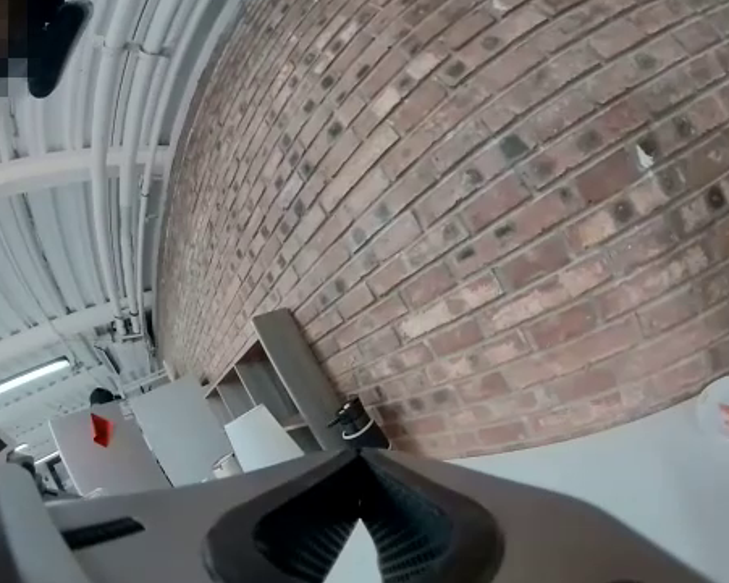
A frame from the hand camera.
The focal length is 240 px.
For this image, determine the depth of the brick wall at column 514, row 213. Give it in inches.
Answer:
around 14 in
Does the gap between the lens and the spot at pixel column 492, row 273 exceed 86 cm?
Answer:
nope
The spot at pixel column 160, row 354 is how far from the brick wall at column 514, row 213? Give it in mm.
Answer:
around 4032 mm
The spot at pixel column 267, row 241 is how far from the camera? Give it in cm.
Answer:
around 74 cm
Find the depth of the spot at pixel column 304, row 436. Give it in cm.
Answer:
around 68 cm
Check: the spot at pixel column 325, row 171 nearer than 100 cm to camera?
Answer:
yep
